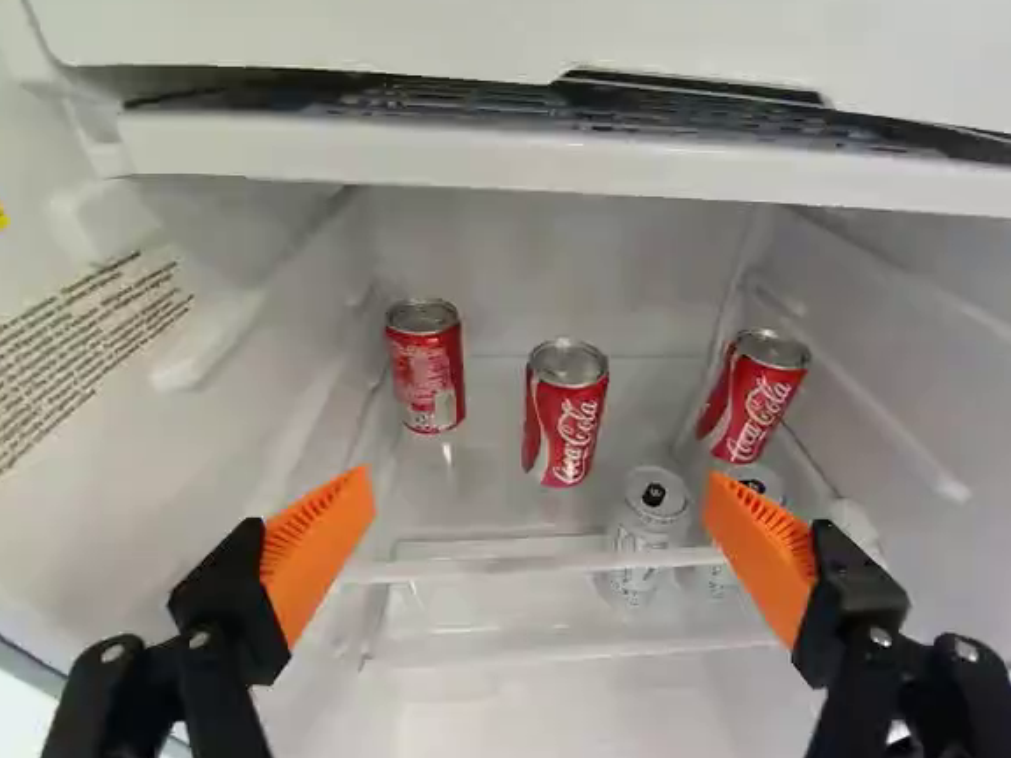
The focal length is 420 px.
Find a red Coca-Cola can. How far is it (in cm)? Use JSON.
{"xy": [567, 369], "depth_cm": 27.7}
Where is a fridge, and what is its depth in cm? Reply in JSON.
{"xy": [650, 157], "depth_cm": 13.0}
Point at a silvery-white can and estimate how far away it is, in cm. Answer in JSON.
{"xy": [653, 516], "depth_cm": 33.0}
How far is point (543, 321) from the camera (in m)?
0.465
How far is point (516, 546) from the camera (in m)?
0.479
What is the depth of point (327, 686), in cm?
30.9
